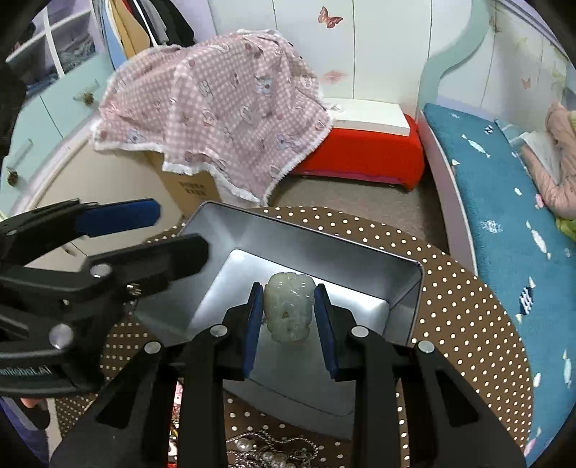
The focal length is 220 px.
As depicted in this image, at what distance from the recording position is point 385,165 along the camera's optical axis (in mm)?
991

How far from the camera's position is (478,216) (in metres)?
0.485

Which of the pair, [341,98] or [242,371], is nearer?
[242,371]

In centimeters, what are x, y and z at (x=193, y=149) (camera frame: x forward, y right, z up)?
(57.4, -27.4, 24.9)

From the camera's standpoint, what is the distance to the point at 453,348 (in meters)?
0.120

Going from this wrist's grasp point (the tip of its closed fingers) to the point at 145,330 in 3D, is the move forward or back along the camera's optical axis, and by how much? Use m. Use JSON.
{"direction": "forward", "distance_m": 0.034}

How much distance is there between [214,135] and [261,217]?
0.567 meters

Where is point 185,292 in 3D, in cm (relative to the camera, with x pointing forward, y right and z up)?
(14.5, -7.3, -4.2)

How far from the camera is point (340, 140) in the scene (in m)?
0.944

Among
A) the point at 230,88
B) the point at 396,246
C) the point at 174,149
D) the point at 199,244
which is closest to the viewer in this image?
the point at 199,244

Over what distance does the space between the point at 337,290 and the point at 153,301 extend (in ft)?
0.430

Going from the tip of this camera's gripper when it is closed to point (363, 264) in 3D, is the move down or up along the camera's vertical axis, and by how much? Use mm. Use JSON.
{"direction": "up", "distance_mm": 19}

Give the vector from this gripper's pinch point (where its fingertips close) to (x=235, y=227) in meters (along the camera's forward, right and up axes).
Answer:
(0.024, -0.038, 0.041)

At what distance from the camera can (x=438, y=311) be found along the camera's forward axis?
0.140 metres

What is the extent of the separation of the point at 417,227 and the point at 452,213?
38.1 centimetres

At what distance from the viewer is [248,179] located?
76.8 cm

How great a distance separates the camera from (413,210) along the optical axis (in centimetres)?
104.2

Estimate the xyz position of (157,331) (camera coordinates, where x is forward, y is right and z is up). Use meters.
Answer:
(0.107, -0.078, -0.058)

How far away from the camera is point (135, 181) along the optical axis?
0.777 metres

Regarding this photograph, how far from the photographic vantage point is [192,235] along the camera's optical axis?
94 millimetres

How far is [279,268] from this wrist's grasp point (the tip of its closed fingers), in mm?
50

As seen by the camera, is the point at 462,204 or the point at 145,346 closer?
the point at 145,346

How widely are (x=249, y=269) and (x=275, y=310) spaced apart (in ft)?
0.228

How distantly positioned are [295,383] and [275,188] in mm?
1168

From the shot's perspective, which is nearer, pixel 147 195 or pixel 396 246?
pixel 396 246

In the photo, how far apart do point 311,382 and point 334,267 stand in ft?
0.269

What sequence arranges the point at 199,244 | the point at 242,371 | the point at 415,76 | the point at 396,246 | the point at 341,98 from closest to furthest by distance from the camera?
the point at 242,371 < the point at 199,244 < the point at 396,246 < the point at 415,76 < the point at 341,98
